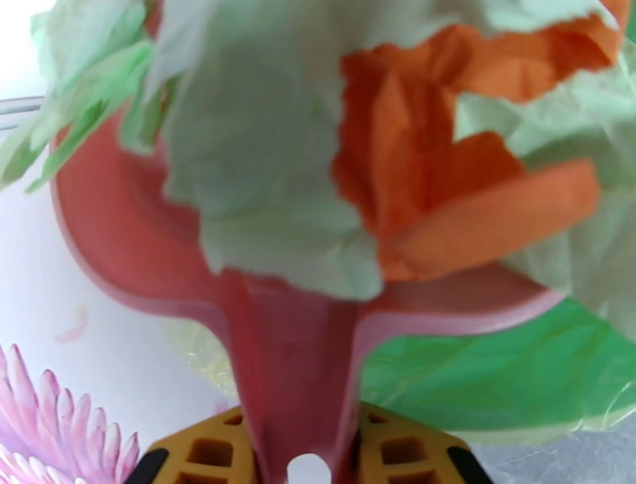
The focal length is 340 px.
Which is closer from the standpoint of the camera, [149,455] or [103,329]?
[149,455]

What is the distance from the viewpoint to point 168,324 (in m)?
0.350

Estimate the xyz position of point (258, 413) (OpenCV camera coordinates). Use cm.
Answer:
(-1.1, 3.6, 6.7)

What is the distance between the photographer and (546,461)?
0.805 feet

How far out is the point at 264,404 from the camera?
2.64 inches

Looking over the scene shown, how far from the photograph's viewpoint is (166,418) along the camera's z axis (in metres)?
0.312

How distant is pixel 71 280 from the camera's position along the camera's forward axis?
28.2cm

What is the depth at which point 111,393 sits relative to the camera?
0.278m

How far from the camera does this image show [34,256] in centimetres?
25.5

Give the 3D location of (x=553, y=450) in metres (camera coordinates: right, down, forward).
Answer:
(0.279, 0.231, 0.241)

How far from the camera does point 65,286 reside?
0.275m

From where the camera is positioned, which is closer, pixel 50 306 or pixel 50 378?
pixel 50 378

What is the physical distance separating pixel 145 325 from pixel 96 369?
3.11 inches

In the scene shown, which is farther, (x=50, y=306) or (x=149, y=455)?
(x=50, y=306)

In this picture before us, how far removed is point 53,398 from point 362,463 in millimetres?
335

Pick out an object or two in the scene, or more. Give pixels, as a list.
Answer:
- pink dustpan [119, 214]

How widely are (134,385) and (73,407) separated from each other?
3.16 inches

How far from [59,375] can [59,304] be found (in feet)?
0.244
